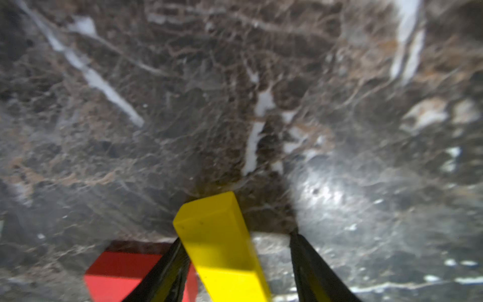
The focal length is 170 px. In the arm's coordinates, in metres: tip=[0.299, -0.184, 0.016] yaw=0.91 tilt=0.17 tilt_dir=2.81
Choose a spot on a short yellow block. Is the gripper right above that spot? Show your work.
Short yellow block: at (222, 242)
Going straight down, the gripper lands at: (237, 242)
Error right in the picture ≈ -0.007 m
Error up in the picture ≈ 0.014 m
Picture right, in the arm's axes = (cos(yaw), sin(yaw)) = (cos(0.91), sin(0.91)) = (0.614, 0.790)
Picture up, in the arm's axes = (-sin(yaw), cos(yaw)) = (-0.790, 0.614)
Move = error right × picture right + error up × picture up = -0.007 × (0.614, 0.790) + 0.014 × (-0.790, 0.614) = (-0.015, 0.003) m
New position = tip + move = (0.299, -0.184) + (-0.015, 0.003) = (0.284, -0.181) m
Distance to move = √((-0.015)² + 0.003²) = 0.015 m
Lined up (within 0.02 m)? 0.015 < 0.02, so yes
